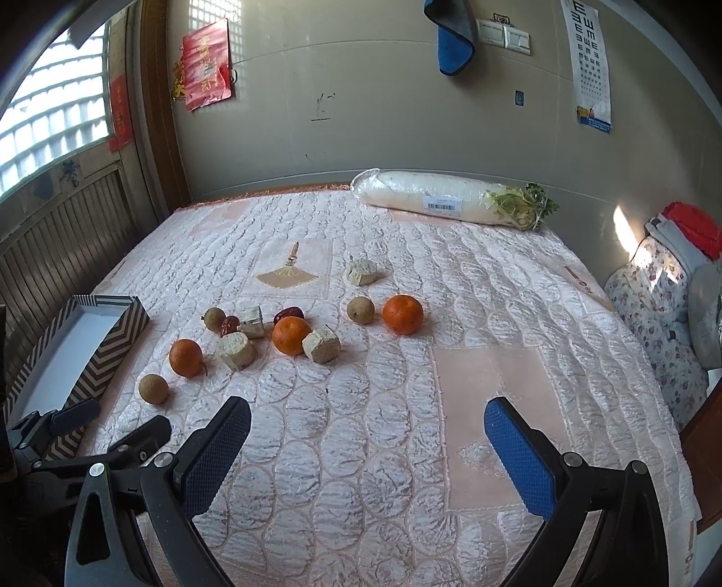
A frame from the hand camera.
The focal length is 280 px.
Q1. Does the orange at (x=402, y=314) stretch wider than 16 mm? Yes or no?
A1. Yes

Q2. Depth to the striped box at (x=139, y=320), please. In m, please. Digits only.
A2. 0.246

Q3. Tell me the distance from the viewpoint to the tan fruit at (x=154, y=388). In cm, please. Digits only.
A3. 17.8

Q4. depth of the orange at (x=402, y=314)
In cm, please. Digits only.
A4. 22.5

